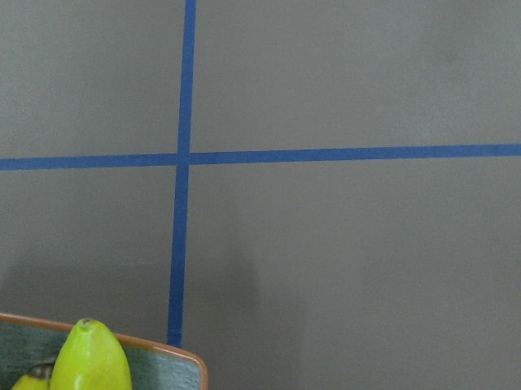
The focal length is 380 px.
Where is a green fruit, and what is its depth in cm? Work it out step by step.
Position in the image: (91, 361)
Opposite edges: (59, 354), (124, 354)
Apparent size = 124 − 59 = 65 px
Actual size ≈ 3.1 cm
Distance from the camera = focal length × actual size ÷ apparent size = 380 × 3.1 ÷ 65 = 18.1 cm
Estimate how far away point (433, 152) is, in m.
0.295
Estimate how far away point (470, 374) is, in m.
0.248
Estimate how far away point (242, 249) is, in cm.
27.7
